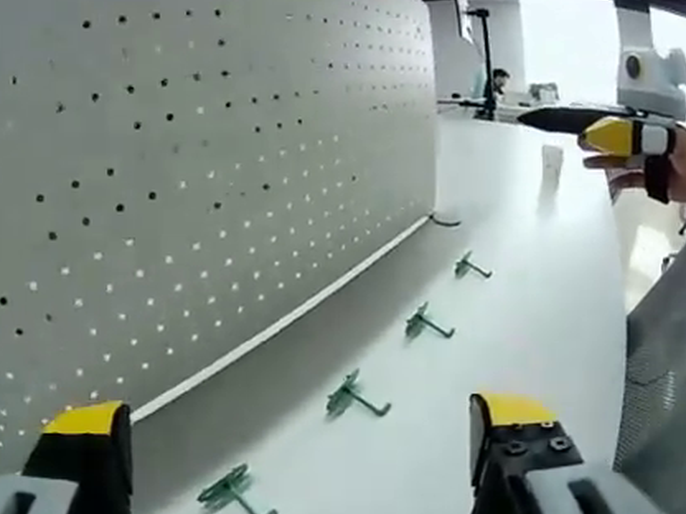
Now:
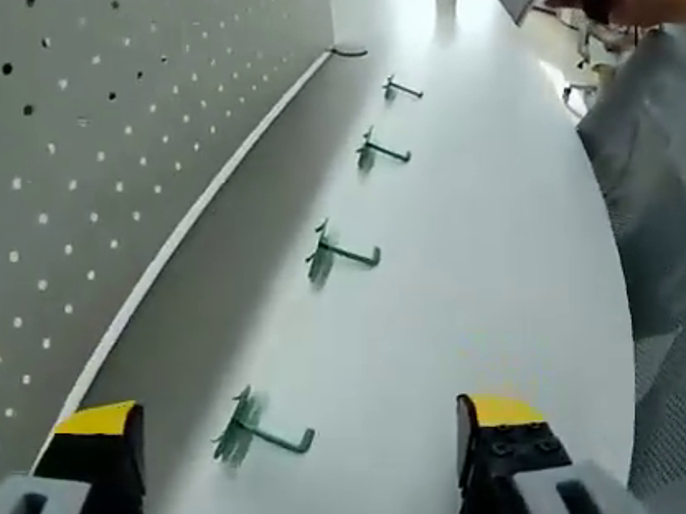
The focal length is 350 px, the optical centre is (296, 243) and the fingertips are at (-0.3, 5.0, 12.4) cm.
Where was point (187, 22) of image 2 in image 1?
[293, 164]
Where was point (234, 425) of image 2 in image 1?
[224, 484]
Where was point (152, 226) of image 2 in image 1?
[227, 335]
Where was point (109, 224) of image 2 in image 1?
[196, 322]
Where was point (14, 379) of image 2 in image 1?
[84, 390]
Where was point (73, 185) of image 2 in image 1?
[178, 287]
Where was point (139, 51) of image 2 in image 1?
[246, 176]
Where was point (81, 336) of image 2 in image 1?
[146, 388]
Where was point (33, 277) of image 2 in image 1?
[129, 335]
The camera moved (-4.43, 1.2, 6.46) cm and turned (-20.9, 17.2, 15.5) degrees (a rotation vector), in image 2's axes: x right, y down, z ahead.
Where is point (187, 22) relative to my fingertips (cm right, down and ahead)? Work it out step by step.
In image 1: (293, 164)
Lens distortion: too large to triangulate
Depth by eye ~ 20.8 cm
Right of the camera ~ -8.0 cm
Down from the camera ~ -16.1 cm
From the fingertips = (right, down, depth) - fingertips = (-8.0, -16.1, 20.8) - (-0.3, 5.0, 12.4) = (-7.7, -21.1, 8.4) cm
Would closing now pinch that exact spot? no
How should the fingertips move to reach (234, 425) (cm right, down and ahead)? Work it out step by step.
In image 1: (224, 484)
Lens distortion: too large to triangulate
Depth by eye ~ 15.9 cm
Right of the camera ~ -3.2 cm
Down from the camera ~ 9.3 cm
From the fingertips = (right, down, depth) - fingertips = (-3.2, 9.3, 15.9) - (-0.3, 5.0, 12.4) = (-2.9, 4.3, 3.5) cm
Would closing now pinch that exact spot? no
